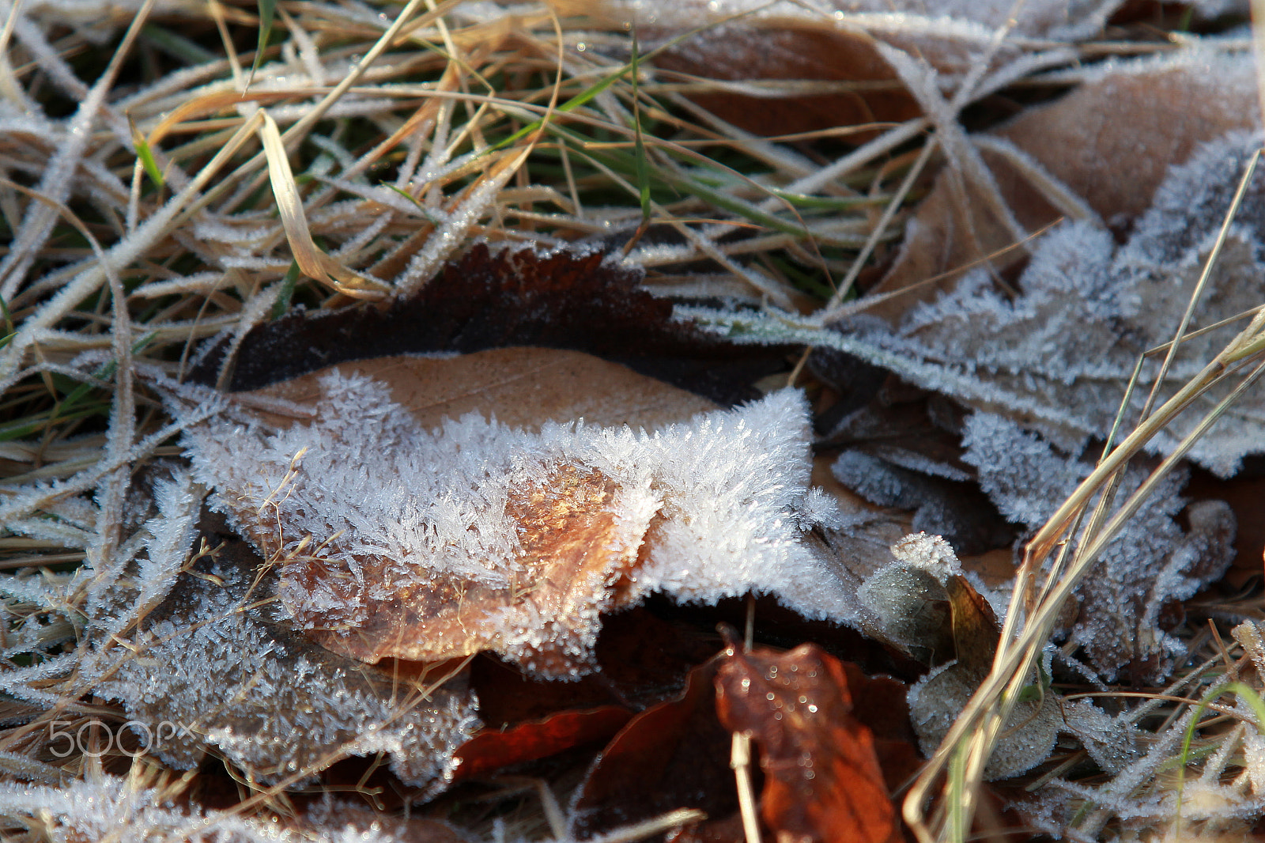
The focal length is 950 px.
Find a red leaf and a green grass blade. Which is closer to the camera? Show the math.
Red leaf: at (807, 746), depth: about 9.0 cm
Green grass blade: at (639, 147), depth: about 13.6 cm
Compare the depths: 9.0 < 13.6
Closer to the camera: red leaf
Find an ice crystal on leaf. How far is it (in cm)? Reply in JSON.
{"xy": [510, 522], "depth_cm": 11.1}
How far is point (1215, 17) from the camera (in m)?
0.169
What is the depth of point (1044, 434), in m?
0.140
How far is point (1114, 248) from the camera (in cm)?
15.2
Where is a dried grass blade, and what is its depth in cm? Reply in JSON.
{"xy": [300, 223], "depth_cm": 12.4}
